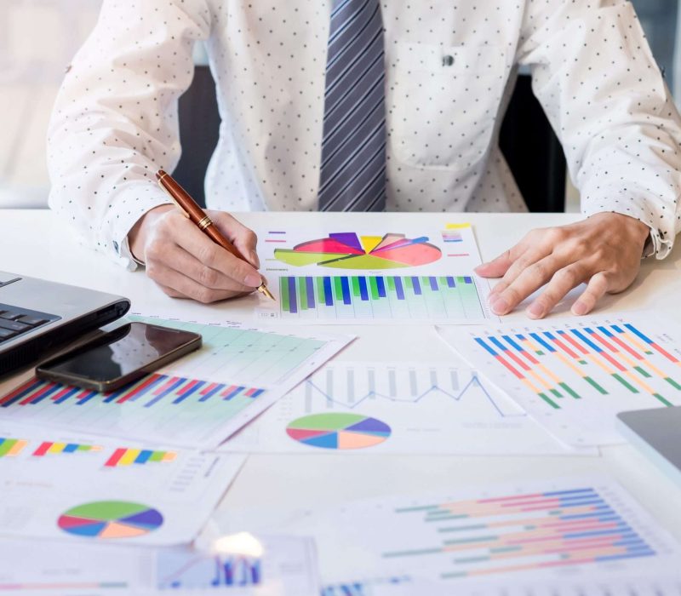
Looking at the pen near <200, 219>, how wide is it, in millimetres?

14 mm

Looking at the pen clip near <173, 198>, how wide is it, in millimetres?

4 mm

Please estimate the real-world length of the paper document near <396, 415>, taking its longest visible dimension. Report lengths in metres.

0.269 m

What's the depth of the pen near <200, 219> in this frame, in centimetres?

122.1 cm

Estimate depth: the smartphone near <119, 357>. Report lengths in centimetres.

105.7 cm

